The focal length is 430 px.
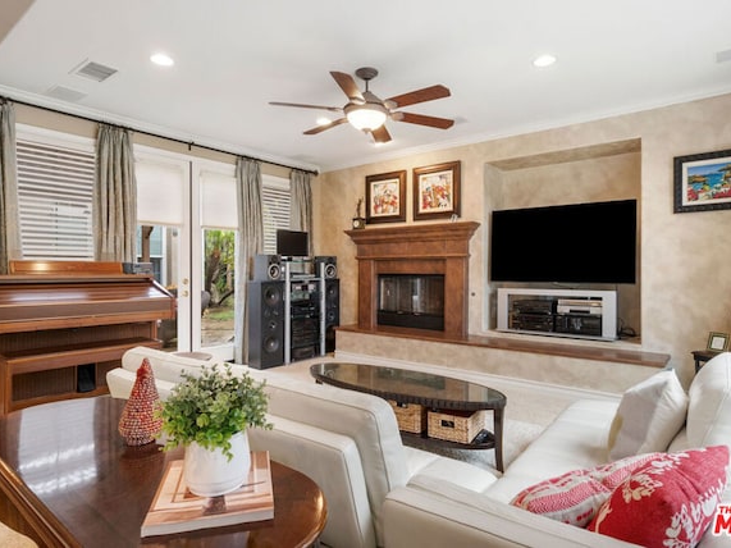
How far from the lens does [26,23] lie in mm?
2665

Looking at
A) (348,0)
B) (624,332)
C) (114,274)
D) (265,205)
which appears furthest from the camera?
(265,205)

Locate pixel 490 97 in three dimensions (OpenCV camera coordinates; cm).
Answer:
(112, -157, 386)

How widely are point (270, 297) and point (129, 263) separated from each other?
65.6 inches

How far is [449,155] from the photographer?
5.23 m

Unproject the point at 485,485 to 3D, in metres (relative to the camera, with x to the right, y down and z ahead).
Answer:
(0.44, 0.78, 1.59)

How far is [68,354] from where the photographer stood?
327 centimetres

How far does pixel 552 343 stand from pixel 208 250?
4.03 m

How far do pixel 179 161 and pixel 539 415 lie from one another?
14.5ft

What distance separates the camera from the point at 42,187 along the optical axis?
12.5 feet

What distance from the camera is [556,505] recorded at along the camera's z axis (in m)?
1.03

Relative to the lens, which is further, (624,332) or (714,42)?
(624,332)

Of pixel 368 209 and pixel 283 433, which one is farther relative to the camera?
pixel 368 209

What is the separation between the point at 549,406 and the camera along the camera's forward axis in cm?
374

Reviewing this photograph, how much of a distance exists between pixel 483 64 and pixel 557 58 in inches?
20.5

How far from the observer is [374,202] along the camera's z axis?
588cm

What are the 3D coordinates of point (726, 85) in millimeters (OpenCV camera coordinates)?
(2995, -1566, 3578)

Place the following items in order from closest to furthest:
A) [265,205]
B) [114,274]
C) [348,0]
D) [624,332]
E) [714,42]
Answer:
[348,0]
[714,42]
[114,274]
[624,332]
[265,205]

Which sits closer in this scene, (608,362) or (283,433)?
(283,433)

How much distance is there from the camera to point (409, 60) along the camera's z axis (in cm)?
313

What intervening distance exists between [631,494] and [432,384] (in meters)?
1.96

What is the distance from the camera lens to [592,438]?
1943mm

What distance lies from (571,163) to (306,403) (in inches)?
181
